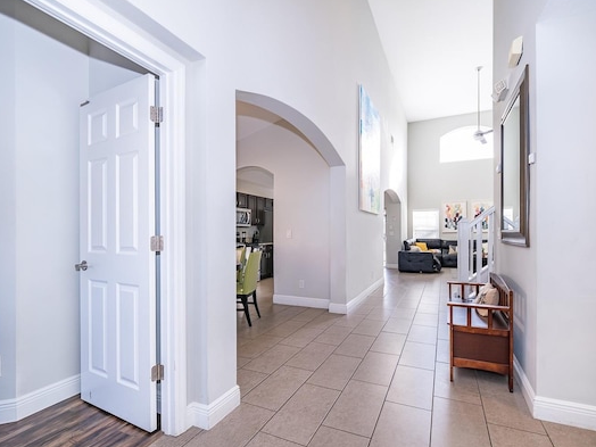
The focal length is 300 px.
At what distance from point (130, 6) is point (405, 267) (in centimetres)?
838

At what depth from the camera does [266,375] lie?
8.13ft

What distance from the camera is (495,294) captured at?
2.33 m

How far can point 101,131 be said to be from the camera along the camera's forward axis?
2143mm

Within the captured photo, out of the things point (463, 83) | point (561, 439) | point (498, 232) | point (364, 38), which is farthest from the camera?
point (463, 83)

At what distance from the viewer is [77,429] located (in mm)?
1891

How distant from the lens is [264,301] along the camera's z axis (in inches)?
201

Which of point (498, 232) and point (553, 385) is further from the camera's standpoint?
point (498, 232)

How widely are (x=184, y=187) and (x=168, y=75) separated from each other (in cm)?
66

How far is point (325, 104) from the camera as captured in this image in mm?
3587

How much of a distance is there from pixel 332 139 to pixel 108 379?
321 cm

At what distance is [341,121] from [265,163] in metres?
1.56

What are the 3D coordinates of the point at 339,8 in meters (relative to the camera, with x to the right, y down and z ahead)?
(0.57, -2.85, 4.07)

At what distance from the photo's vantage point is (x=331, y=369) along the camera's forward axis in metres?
2.56

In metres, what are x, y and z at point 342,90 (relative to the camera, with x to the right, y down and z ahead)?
(0.63, -1.83, 4.18)

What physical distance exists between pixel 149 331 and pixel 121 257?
503mm

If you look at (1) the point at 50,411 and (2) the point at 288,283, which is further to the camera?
(2) the point at 288,283

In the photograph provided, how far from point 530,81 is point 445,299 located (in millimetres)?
3754

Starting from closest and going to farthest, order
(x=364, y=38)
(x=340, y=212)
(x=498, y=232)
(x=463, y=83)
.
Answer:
(x=498, y=232), (x=340, y=212), (x=364, y=38), (x=463, y=83)

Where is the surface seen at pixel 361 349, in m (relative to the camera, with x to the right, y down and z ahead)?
(0.64, 1.26, 2.96)

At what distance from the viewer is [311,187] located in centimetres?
475

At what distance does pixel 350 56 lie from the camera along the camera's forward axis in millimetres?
4514

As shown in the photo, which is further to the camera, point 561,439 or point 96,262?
point 96,262
